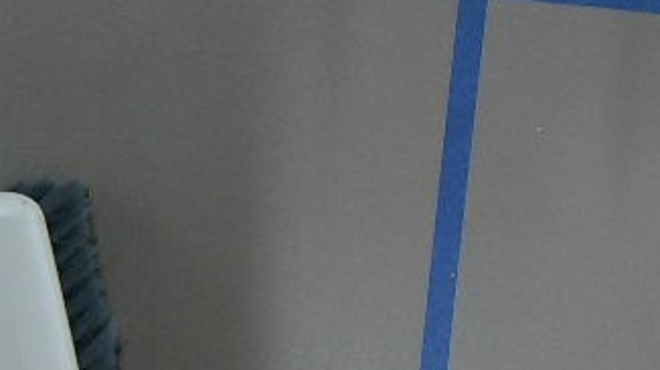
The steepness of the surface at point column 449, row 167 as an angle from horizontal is 0°.
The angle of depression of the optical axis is 85°.
